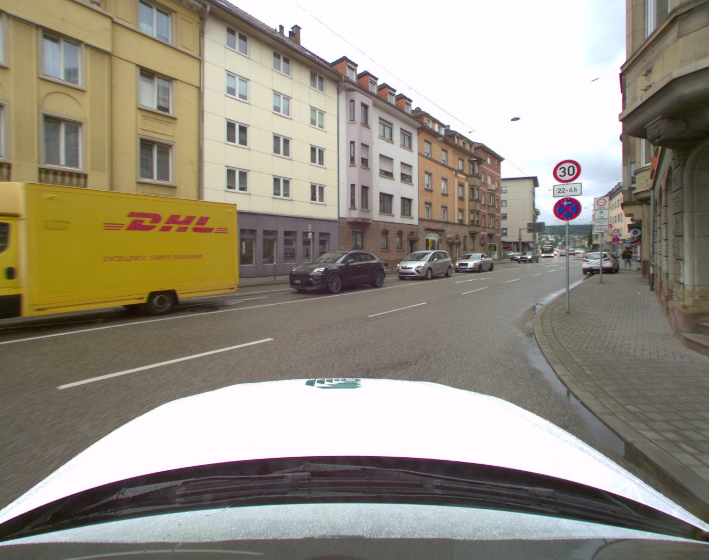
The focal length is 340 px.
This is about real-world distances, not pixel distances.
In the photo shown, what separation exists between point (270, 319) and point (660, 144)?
24.9 feet

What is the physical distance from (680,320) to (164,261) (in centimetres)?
1002

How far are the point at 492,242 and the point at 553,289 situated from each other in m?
40.5

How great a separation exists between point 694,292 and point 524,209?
264 feet

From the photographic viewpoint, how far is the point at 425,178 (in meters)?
35.2

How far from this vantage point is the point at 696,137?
5.02 meters

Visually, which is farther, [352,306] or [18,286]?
[352,306]

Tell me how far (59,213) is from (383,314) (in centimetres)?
725

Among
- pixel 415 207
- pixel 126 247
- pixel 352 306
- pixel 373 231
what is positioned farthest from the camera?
pixel 415 207

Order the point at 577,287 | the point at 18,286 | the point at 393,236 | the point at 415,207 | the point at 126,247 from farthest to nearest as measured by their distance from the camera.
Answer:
the point at 415,207 → the point at 393,236 → the point at 577,287 → the point at 126,247 → the point at 18,286

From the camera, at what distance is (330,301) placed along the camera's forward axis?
10.8m

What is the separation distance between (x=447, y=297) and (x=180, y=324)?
8.42 meters

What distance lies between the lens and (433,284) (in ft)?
53.3

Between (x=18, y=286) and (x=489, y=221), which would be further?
(x=489, y=221)

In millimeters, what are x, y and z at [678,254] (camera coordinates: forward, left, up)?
(5963, -5295, 445)

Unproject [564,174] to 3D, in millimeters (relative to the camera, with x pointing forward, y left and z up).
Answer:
(8784, -5294, 2673)

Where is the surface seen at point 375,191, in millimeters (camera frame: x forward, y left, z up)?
(28195, -1700, 7425)

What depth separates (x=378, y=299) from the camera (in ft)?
36.7

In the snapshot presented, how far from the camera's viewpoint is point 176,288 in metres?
7.99

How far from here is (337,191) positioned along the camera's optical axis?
24453 mm

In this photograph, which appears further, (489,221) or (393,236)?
(489,221)

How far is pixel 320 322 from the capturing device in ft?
24.5

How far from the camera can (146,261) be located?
23.9 ft
